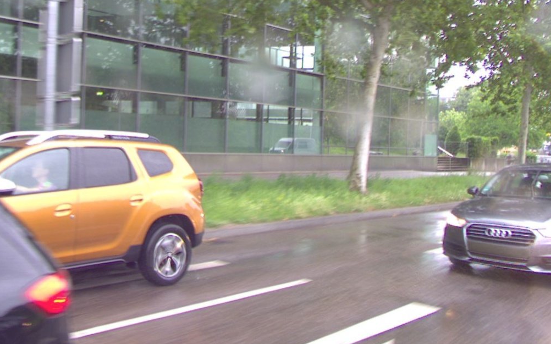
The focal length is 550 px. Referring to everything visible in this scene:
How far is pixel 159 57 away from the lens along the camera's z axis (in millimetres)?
28446

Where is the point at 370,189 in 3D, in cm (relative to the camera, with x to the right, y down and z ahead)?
(279, 50, 1750)

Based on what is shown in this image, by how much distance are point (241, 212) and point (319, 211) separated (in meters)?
2.27

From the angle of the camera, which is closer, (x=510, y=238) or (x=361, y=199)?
(x=510, y=238)

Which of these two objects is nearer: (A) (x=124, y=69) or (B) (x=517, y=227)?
(B) (x=517, y=227)

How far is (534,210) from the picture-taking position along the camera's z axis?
284 inches

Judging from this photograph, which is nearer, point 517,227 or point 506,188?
point 517,227

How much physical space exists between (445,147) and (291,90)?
60.2 ft

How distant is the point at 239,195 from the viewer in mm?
13086

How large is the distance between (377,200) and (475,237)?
290 inches

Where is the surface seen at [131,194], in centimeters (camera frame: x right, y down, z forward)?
(-153, 23, 567)

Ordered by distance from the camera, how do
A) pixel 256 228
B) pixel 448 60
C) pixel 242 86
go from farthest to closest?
pixel 242 86 > pixel 448 60 > pixel 256 228

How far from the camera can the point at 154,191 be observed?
5.89 metres

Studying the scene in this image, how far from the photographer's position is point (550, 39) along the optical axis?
79.2 feet

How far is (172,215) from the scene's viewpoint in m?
6.47

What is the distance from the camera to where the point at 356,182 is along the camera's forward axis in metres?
17.5

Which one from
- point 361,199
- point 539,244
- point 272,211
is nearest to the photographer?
point 539,244

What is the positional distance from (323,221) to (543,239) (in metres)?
5.75

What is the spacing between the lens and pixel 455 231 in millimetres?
7714

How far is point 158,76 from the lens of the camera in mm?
30284

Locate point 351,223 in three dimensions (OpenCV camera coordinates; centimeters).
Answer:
(155, 105, 1216)

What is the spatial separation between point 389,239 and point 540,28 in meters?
18.8

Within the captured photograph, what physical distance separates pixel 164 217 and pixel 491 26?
71.1ft
